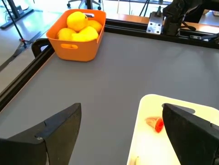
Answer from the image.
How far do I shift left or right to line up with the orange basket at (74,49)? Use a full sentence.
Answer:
The side offset from the fingertips to the orange basket at (74,49) works out to 111 millimetres left.
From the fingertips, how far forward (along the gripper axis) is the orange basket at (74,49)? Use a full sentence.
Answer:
Projected onto the approach axis, the distance from the fingertips to the orange basket at (74,49) comes to 325 millimetres.
